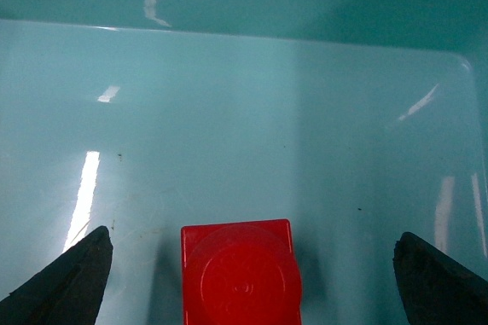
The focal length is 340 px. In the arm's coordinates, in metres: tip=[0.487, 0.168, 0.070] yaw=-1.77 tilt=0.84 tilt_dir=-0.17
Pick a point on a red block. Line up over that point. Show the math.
Red block: pixel (240, 285)
Where the gripper would land: (251, 242)
Offset right in the picture ≈ -0.003 m
Offset up in the picture ≈ -0.011 m
Picture right, in the arm's axes = (cos(yaw), sin(yaw)) = (cos(-1.77), sin(-1.77)) = (-0.198, -0.980)
Picture up, in the arm's axes = (-sin(yaw), cos(yaw)) = (0.980, -0.198)
Move = offset right × picture right + offset up × picture up = -0.003 × (-0.198, -0.980) + (-0.011) × (0.980, -0.198) = (-0.010, 0.005) m
New position = tip + move = (0.487, 0.168) + (-0.010, 0.005) = (0.477, 0.173) m
Distance to move = √((-0.010)² + 0.005²) = 0.011 m
Lined up to begin with (within 0.02 m)? 0.011 < 0.02, so yes
